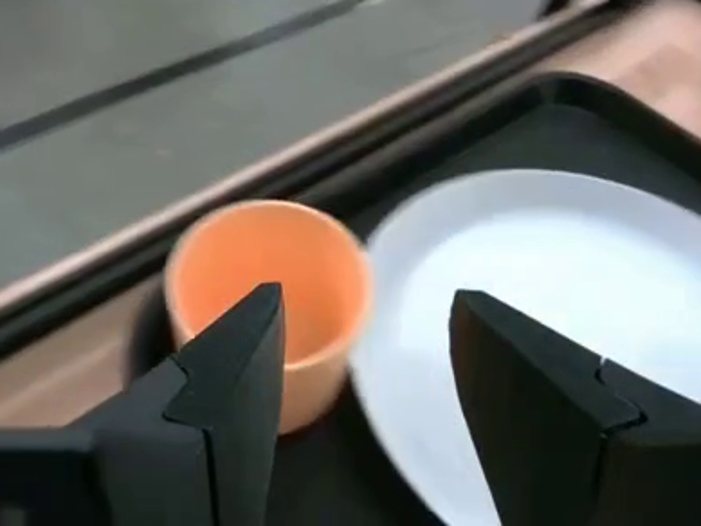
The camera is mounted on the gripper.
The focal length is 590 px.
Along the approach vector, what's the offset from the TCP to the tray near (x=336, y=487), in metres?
approximately 0.121 metres
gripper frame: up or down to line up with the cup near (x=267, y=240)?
down
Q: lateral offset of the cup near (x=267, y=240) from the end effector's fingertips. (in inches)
left 1.3 inches
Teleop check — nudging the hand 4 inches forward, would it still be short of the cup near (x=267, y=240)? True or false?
true
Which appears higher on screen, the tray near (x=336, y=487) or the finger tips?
the finger tips
